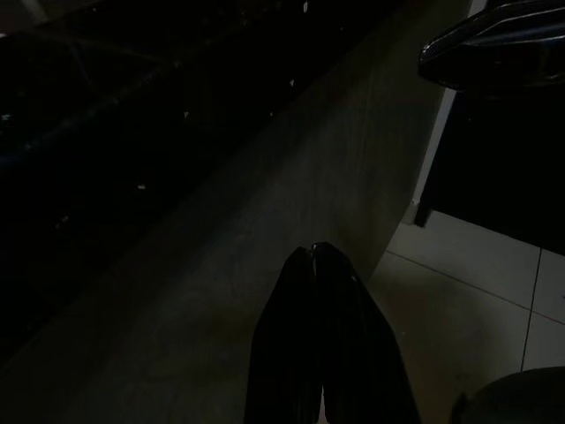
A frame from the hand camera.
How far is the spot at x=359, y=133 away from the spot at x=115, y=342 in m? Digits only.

0.327

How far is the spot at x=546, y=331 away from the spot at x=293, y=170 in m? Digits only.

0.926

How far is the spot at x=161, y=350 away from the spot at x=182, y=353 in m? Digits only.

0.025

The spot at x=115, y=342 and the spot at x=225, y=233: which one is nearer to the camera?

spot at x=115, y=342

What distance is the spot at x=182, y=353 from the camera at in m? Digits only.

0.225

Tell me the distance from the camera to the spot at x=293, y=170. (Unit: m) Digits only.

0.277

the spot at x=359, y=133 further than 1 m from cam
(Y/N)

N

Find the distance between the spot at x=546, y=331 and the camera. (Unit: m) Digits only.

0.870

